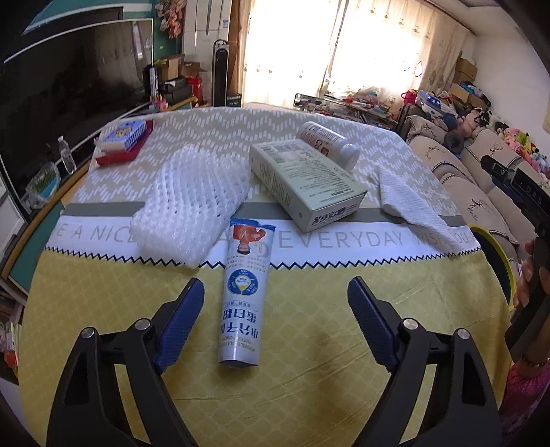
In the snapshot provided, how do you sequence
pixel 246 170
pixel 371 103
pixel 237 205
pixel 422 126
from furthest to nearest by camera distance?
pixel 371 103 → pixel 422 126 → pixel 246 170 → pixel 237 205

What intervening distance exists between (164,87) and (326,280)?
1.962m

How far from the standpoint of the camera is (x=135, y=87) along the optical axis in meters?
1.201

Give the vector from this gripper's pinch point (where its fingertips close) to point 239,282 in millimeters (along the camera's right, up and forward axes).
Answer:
(-20, 2, -6)

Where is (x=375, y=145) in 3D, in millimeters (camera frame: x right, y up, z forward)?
(187, 149, 333)

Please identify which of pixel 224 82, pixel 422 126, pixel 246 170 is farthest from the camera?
pixel 224 82

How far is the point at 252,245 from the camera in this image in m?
0.149

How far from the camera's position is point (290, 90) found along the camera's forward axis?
2.236 m

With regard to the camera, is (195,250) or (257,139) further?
(257,139)

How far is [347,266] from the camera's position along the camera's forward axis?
0.169 m

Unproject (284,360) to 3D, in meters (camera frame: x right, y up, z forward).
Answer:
(0.007, -0.085, 0.117)

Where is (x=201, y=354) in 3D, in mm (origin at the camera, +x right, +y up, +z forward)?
(-45, -81, 111)

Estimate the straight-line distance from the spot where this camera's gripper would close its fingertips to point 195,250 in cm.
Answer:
6.1

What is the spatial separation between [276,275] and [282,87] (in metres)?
2.721

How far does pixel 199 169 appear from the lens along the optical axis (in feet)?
0.671

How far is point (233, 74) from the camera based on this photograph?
202.5cm

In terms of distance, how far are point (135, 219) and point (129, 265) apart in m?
0.045

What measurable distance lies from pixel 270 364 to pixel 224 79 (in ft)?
7.951

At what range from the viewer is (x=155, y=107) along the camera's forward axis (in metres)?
1.313

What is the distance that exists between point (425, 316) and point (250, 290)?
6.20 inches

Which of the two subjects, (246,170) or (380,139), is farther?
(380,139)

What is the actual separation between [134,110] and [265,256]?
5.952 feet

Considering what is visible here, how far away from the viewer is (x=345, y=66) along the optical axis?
74.15 inches

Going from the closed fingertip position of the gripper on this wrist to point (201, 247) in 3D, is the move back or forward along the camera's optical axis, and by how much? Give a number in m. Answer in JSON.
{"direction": "forward", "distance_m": 0.021}

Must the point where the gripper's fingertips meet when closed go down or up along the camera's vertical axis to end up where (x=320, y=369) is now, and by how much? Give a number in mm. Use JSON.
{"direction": "down", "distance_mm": 59}

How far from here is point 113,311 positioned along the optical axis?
4.56 inches

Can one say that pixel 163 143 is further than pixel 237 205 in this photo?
Yes
